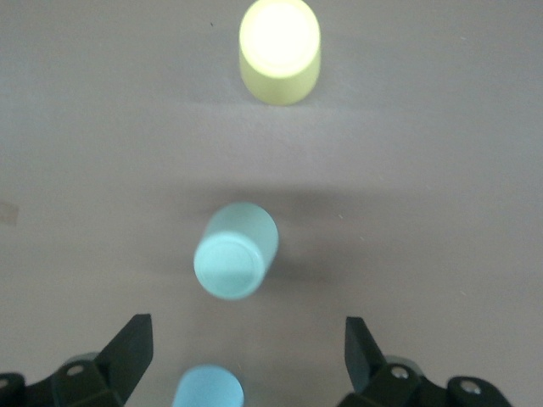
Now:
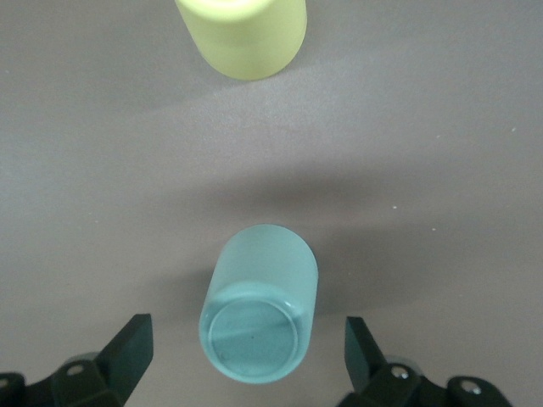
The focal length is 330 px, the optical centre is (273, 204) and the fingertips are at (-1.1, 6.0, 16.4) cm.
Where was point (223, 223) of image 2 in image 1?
[219, 199]
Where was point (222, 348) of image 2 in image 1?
[208, 269]
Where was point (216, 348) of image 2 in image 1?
[204, 268]
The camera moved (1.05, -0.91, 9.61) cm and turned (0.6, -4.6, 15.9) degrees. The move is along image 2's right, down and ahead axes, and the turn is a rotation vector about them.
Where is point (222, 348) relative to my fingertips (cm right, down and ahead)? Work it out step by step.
Same point in image 1: (208, 269)
Lens distortion: small
Without the rotation = (208, 269) rotated by (-0.6, 4.6, -15.9) degrees = (255, 283)
Shift in y = 283 - 348 = -65 px
Pixels from centre = 283 - 204 = 79 px
Depth = (focal length * move down - pixels from centre * move ahead) / shift = (330 * (-0.91) - 79 * 9.61) / (-65) = (-300.3 - 759.19) / (-65) = -1059.49 / (-65) = 16.3 cm
Right of the camera = (x - centre x) * depth / focal length = (222 - 273) * 16.3 / 330 = -2.5 cm
Down from the camera = (y - centre y) * depth / focal length = (348 - 204) * 16.3 / 330 = 7.1 cm
Offset = (right, down, depth) - fingertips = (-2.5, 7.1, 16.3) - (-1.1, 6.0, 16.4) = (-1.4, 1.1, -0.1) cm
Is that point where the fingertips would close? maybe
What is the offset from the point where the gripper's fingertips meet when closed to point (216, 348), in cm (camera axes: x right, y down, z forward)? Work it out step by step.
Same point in image 1: (204, 268)
Lens distortion: small
Without the rotation = (204, 268) rotated by (-0.6, 4.6, -15.9) degrees = (251, 284)
Shift in y = 284 - 348 = -64 px
Pixels from centre = 284 - 204 = 80 px
Depth = (focal length * move down - pixels from centre * move ahead) / shift = (330 * (-0.91) - 80 * 9.61) / (-64) = (-300.3 - 768.8) / (-64) = -1069.1 / (-64) = 16.7 cm
Right of the camera = (x - centre x) * depth / focal length = (216 - 273) * 16.7 / 330 = -2.9 cm
Down from the camera = (y - centre y) * depth / focal length = (348 - 204) * 16.7 / 330 = 7.3 cm
Offset = (right, down, depth) - fingertips = (-2.9, 7.3, 16.7) - (-1.1, 6.0, 16.4) = (-1.8, 1.3, 0.3) cm
Is that point where the fingertips would close? maybe
